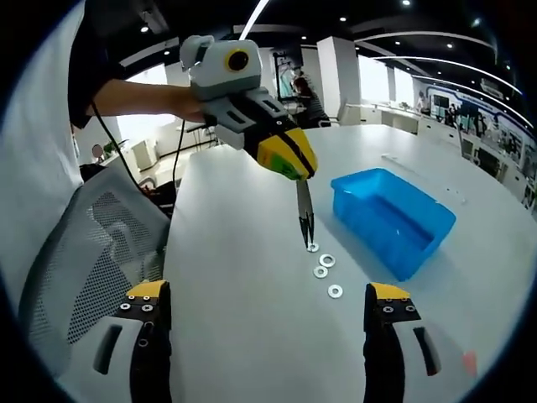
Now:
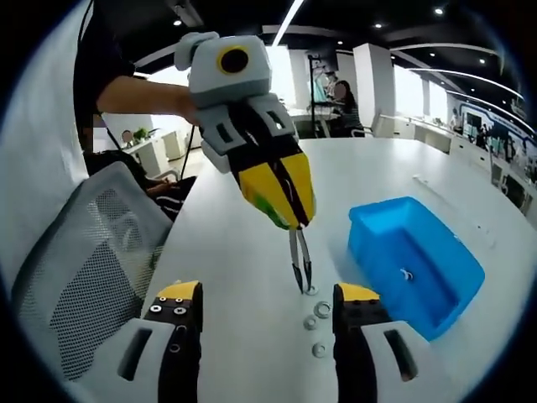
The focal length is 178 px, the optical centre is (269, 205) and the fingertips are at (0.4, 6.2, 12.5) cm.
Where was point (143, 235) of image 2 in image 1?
[143, 235]
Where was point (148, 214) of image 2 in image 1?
[146, 214]
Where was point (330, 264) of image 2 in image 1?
[322, 226]
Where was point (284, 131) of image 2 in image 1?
[280, 113]
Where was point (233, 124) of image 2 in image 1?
[240, 111]
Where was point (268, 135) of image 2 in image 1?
[269, 117]
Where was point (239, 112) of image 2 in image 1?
[241, 102]
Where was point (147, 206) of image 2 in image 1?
[144, 205]
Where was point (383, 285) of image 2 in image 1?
[369, 238]
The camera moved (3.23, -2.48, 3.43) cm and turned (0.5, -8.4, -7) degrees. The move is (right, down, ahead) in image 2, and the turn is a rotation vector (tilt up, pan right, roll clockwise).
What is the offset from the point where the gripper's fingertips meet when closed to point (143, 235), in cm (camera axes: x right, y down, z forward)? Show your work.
Same point in image 1: (143, 235)
Lens distortion: too large to triangulate
Estimated depth ≈ 23.2 cm
Right of the camera ≈ -20.5 cm
Down from the camera ≈ 4.8 cm
Offset = (right, down, depth) − fingertips = (-20.5, 4.8, 23.2) − (0.4, 6.2, 12.5) = (-20.9, -1.4, 10.7) cm
Between the fingers? no
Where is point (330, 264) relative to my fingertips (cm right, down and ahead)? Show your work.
Same point in image 1: (322, 226)
Lens distortion: too large to triangulate
Estimated depth ≈ 19.1 cm
Right of the camera ≈ 7.1 cm
Down from the camera ≈ 6.8 cm
Offset = (right, down, depth) − fingertips = (7.1, 6.8, 19.1) − (0.4, 6.2, 12.5) = (6.7, 0.6, 6.6) cm
Between the fingers? no
